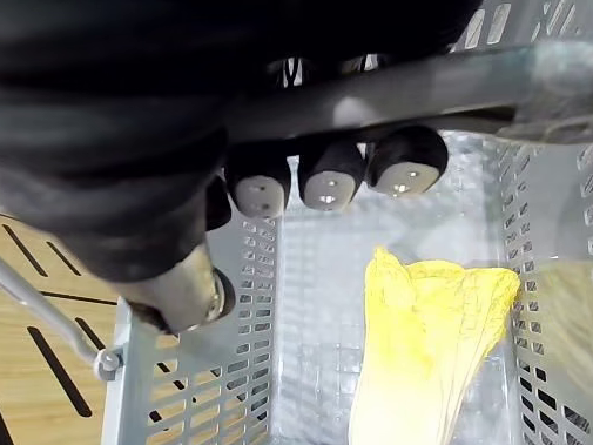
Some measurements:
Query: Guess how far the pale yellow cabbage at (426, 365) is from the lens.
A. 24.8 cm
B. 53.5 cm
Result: A
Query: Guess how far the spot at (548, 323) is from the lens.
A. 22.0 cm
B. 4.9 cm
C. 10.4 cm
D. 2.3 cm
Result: A
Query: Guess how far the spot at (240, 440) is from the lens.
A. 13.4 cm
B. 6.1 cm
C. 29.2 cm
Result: C
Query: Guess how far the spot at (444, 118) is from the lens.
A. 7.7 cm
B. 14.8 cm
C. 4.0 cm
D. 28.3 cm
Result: A
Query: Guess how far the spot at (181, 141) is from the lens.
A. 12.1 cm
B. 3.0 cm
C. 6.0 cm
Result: C
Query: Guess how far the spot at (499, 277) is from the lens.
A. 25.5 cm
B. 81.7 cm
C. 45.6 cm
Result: A
